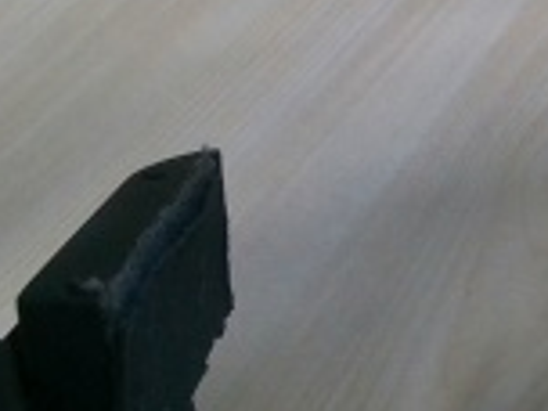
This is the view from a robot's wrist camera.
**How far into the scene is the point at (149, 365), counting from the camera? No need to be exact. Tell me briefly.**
It's 3 inches away.

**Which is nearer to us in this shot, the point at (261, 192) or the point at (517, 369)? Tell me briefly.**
The point at (517, 369) is in front.

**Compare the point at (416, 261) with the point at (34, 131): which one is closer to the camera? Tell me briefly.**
The point at (416, 261) sits closer.

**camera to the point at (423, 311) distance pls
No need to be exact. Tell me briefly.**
I'd estimate 6 inches.

